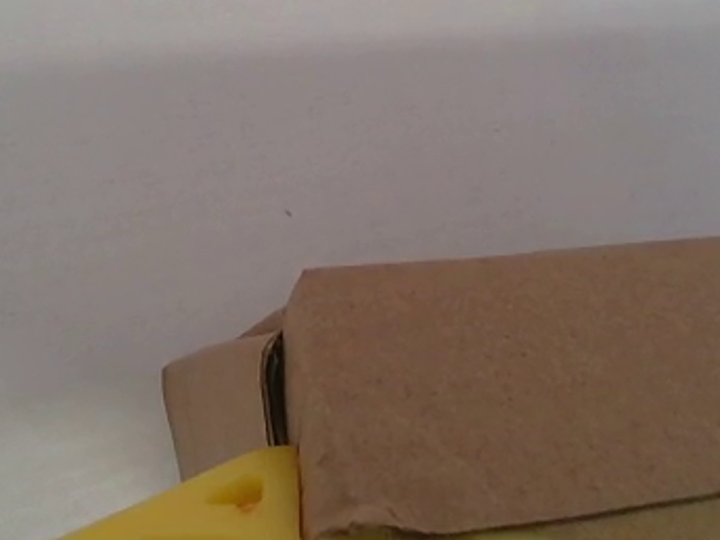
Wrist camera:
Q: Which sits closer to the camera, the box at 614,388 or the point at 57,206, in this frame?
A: Going with the box at 614,388.
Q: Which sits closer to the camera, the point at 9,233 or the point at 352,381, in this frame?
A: Going with the point at 352,381.
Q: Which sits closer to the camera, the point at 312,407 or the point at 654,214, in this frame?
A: Going with the point at 312,407.
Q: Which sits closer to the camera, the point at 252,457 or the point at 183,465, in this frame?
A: Going with the point at 252,457.
